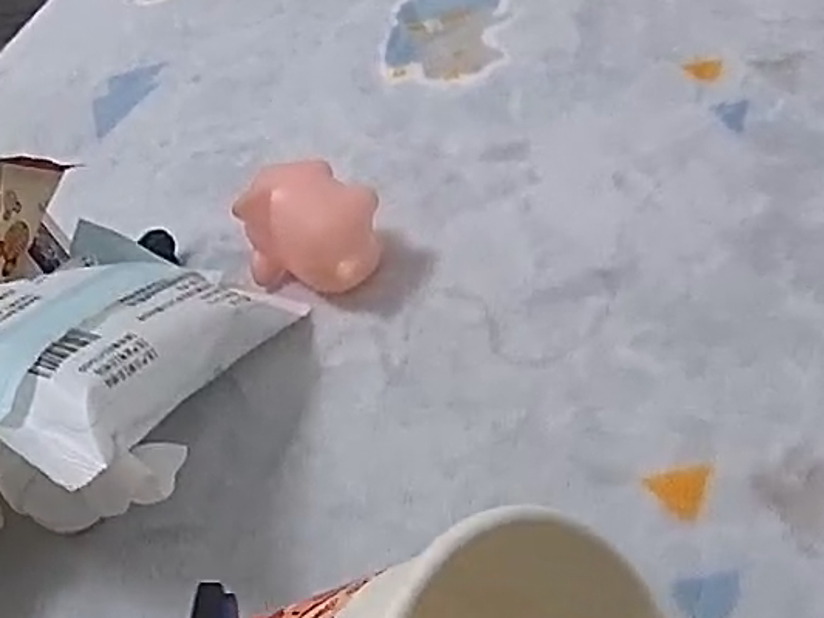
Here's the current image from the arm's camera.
Is the small smooth pink toy more than 50 mm wide, edge to edge?
No
Where along the depth axis is the paper cup, counting from the camera in millimeters? Just the number.
136
